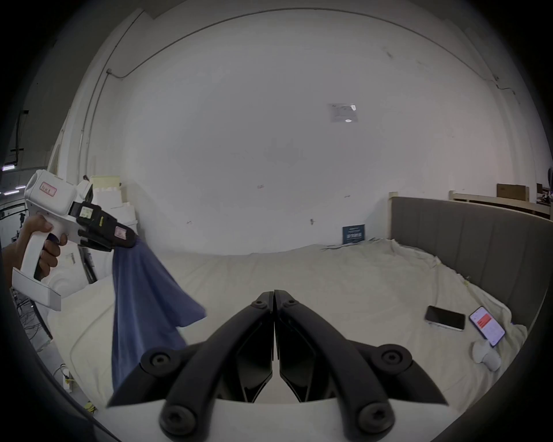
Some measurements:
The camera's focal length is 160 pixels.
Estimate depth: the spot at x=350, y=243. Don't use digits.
One hundred eleven centimetres
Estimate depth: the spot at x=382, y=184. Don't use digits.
One hundred four centimetres
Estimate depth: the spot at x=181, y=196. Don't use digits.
One hundred twenty-two centimetres
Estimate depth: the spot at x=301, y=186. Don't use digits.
One hundred eleven centimetres
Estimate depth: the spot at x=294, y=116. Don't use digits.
One hundred three centimetres
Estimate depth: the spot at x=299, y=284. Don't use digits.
Sixty-five centimetres
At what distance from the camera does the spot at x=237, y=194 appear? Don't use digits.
One hundred seventeen centimetres
